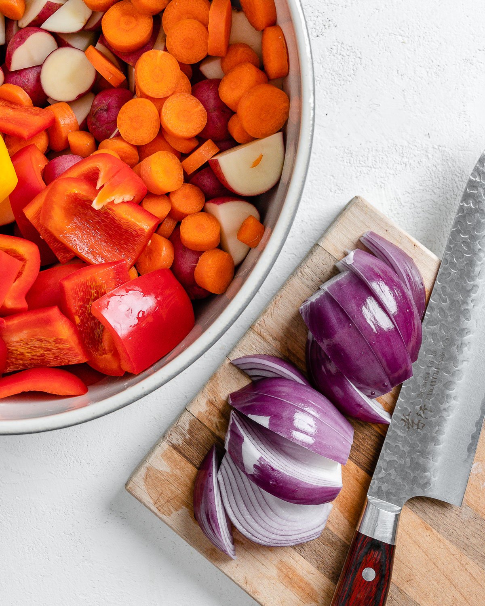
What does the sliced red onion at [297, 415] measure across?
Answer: 3.3 cm
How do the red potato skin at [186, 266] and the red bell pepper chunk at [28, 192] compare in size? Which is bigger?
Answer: the red bell pepper chunk
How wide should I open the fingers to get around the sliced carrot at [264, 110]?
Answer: 2.9 cm
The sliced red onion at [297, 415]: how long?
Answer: 7.2 cm
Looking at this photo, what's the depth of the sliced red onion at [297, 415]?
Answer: 39.7 cm
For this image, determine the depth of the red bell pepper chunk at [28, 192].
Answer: 38.3 cm
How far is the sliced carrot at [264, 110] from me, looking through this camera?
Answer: 37.2 cm
